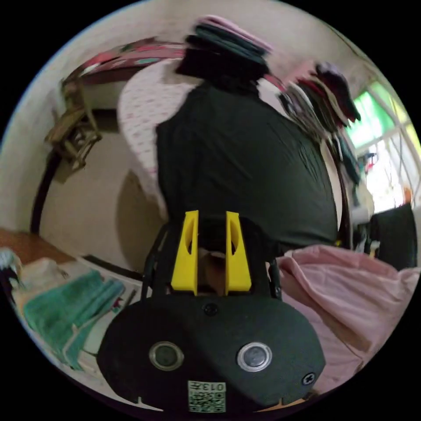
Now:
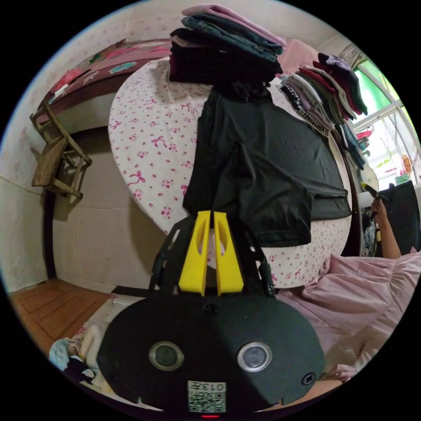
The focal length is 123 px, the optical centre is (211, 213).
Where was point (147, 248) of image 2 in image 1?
[128, 227]
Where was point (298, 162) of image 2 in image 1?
[273, 143]
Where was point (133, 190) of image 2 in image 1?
[122, 123]
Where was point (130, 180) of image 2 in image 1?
[123, 118]
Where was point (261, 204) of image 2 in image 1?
[218, 150]
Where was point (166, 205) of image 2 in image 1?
[139, 132]
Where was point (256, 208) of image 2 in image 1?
[212, 151]
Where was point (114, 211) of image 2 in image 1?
[108, 185]
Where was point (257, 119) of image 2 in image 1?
[238, 105]
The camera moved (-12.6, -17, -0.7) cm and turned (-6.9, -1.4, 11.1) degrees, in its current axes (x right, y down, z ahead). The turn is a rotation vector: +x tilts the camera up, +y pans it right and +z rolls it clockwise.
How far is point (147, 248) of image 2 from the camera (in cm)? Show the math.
Match in image 1: (128, 227)
Lens distortion: too large to triangulate
Estimated depth ≈ 100.9 cm
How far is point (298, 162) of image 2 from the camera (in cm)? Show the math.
Match in image 1: (273, 143)
Lens distortion: too large to triangulate
Estimated depth ≈ 35.3 cm
